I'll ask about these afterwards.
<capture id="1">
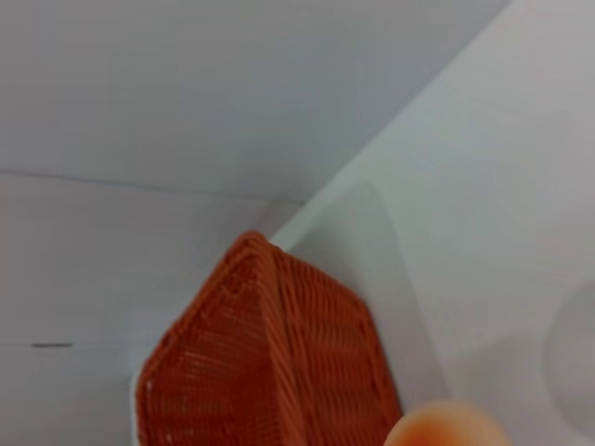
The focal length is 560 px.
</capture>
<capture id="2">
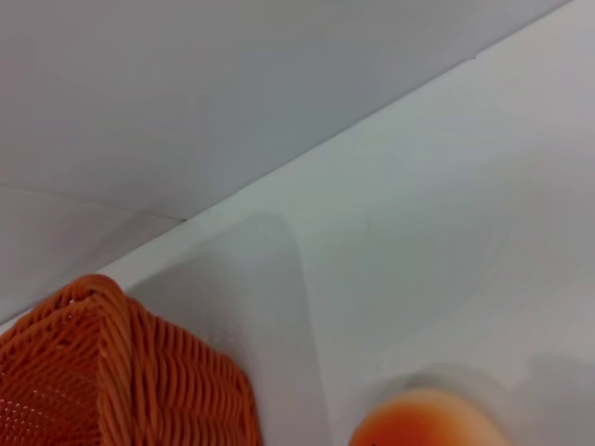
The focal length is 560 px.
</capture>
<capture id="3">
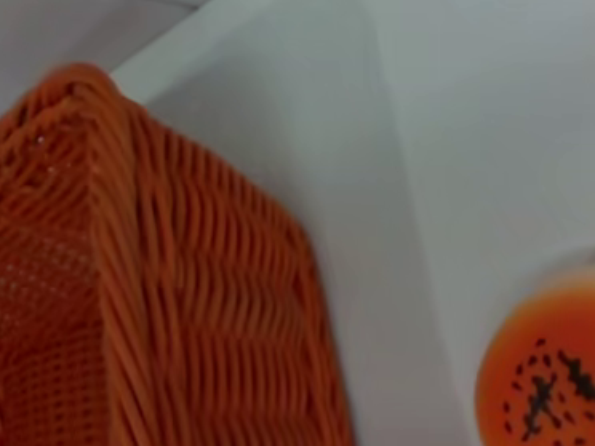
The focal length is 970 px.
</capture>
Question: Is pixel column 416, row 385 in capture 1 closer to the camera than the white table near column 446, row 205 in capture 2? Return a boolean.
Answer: false

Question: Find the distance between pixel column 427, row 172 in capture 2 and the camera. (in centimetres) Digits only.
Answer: 24.3

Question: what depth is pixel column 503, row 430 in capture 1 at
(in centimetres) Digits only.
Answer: 28.9

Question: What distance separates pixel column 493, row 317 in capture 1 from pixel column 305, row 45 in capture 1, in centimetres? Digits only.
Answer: 17.9

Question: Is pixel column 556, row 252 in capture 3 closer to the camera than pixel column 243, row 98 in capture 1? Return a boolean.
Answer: true

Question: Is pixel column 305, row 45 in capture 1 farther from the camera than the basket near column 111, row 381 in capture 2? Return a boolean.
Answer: true

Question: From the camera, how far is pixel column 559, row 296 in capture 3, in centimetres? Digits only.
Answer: 23.2

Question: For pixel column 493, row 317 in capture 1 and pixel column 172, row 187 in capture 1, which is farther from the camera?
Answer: pixel column 172, row 187 in capture 1

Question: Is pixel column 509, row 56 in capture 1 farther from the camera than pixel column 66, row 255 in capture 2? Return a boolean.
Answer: false

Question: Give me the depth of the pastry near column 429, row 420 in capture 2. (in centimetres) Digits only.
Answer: 21.0

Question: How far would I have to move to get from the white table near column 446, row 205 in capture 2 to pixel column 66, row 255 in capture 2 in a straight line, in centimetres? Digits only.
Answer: 27.1

